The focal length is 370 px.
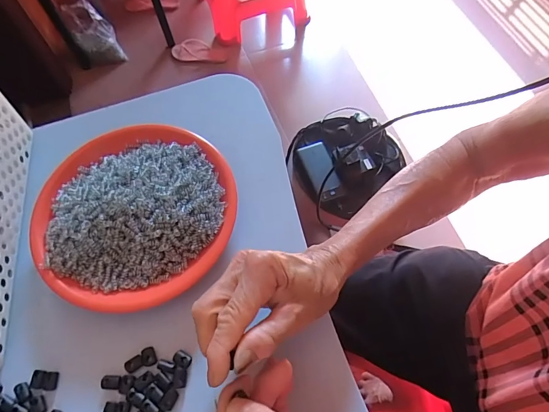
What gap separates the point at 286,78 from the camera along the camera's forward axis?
1.625 m

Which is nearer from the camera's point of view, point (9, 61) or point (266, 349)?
point (266, 349)

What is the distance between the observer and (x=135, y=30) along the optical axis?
1827mm

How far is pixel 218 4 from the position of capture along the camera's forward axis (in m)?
1.541

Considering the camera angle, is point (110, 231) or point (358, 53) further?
point (358, 53)

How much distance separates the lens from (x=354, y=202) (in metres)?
0.819

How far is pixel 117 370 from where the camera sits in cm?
32.0

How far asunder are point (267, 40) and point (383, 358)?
4.811ft

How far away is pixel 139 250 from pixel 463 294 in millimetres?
383

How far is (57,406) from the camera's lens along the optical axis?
31.3 cm

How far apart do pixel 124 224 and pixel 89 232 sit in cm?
3.0

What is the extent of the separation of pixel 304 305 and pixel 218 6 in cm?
158.2

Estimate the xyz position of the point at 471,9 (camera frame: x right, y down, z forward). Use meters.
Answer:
(0.842, -0.838, 1.595)

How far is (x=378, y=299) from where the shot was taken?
0.478m

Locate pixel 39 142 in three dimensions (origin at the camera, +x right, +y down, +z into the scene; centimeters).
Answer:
(-28.2, -7.6, 45.2)

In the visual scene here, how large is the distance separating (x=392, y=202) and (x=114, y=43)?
5.254ft

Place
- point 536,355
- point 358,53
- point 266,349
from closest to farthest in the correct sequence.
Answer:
point 266,349, point 536,355, point 358,53

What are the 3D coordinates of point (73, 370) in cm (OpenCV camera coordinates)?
(-17.4, 14.2, 32.5)

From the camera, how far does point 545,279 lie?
276 mm

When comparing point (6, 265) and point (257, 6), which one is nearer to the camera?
point (6, 265)

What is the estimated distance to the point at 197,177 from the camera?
0.373m

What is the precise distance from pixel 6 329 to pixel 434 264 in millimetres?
464

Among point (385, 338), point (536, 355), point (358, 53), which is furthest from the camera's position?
point (358, 53)
